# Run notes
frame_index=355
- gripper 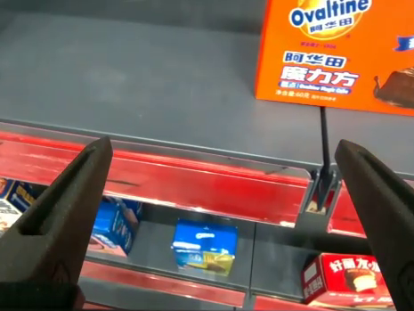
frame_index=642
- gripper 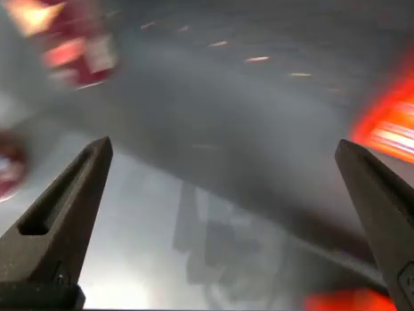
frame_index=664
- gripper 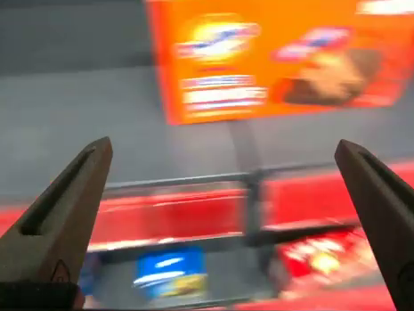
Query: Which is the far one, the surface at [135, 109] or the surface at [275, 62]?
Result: surface at [135, 109]
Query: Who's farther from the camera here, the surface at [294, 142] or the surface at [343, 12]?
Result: surface at [294, 142]
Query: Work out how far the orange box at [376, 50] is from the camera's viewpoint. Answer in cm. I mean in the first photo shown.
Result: 17.9
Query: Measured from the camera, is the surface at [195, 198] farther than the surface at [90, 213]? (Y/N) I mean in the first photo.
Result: Y.
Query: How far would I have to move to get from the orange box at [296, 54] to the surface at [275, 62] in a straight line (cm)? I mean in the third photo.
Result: 1.5
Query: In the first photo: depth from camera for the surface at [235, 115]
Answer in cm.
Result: 21.9
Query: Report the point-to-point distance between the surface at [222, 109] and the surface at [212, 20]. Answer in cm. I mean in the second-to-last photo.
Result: 14.8
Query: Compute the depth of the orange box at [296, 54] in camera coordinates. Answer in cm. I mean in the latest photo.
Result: 20.2
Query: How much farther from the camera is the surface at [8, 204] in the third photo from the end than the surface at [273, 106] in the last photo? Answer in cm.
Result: 23.9
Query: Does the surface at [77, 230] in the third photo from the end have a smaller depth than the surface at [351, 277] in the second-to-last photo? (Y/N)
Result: Y.
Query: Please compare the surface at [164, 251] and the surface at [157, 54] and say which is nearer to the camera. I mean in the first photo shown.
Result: surface at [157, 54]
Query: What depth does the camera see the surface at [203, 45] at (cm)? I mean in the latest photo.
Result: 18.9
